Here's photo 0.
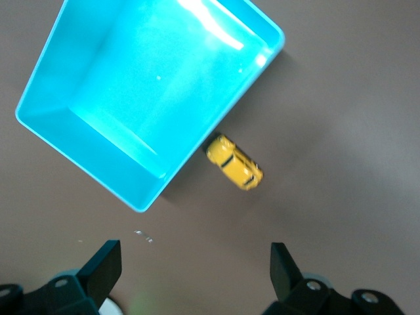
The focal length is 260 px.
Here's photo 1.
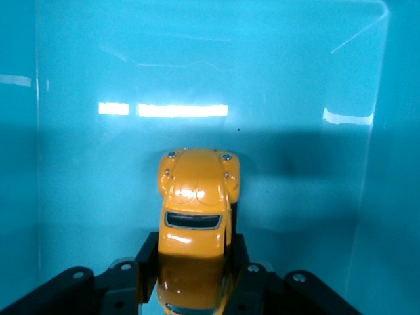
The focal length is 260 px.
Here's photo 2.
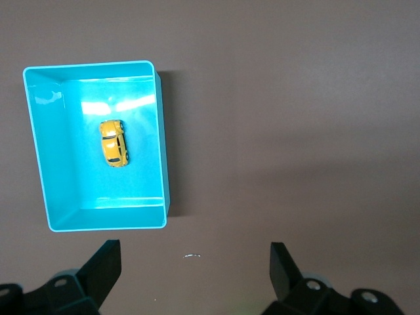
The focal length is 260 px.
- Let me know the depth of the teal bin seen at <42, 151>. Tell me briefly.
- About 19.3 inches.
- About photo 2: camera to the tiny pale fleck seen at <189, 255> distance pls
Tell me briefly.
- 24.8 inches, roughly.
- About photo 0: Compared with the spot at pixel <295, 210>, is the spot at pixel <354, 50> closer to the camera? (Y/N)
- Y
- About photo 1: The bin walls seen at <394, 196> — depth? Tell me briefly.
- 5.5 inches or so.
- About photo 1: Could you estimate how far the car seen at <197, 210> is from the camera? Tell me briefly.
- Estimated at 5.3 inches.
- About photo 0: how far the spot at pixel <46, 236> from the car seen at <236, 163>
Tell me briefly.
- Around 18.9 inches, point to point.
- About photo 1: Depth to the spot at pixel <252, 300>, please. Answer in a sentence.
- It's roughly 3.4 inches from the lens.
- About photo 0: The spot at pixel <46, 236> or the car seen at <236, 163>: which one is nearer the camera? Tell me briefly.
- The car seen at <236, 163>, I think.
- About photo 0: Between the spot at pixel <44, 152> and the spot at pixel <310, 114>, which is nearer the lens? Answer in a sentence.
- The spot at pixel <310, 114> is in front.
